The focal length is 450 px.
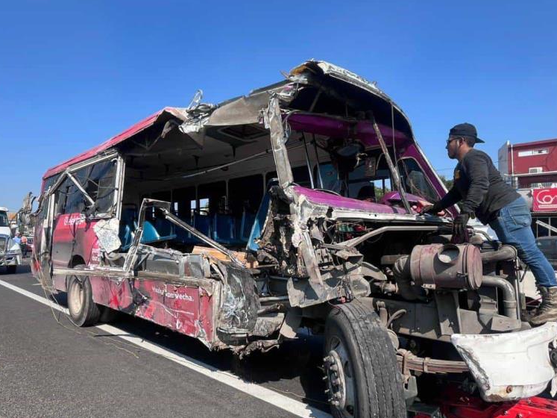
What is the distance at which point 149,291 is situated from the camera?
531 cm

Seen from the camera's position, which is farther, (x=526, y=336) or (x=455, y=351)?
(x=455, y=351)

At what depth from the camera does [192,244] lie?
7.80 m

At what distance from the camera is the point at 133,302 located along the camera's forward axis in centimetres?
571

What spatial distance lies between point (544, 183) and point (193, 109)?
3463 centimetres

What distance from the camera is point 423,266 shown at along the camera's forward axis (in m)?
3.30

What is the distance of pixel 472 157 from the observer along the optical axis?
378 cm

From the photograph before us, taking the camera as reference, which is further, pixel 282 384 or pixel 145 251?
pixel 145 251

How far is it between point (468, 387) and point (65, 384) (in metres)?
3.88

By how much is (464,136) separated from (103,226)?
480 centimetres

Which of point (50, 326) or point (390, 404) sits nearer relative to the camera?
point (390, 404)

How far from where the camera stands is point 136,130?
18.8ft

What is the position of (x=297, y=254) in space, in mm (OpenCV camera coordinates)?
(142, 347, 3427)

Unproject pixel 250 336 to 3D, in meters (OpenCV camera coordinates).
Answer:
(-0.25, 1.15, 4.01)

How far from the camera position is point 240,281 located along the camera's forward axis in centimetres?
413

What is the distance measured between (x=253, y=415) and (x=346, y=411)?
1.04 metres

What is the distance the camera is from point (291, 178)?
3.63m

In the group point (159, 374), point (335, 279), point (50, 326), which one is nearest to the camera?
point (335, 279)

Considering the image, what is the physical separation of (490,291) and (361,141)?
2.43 m

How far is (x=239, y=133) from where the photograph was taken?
6.17 m

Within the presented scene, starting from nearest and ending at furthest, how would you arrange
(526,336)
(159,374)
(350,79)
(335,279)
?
(526,336) → (335,279) → (350,79) → (159,374)

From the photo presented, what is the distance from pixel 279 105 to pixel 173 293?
230 cm

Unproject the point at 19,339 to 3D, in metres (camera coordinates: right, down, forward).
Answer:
(-3.73, 1.89, 6.42)
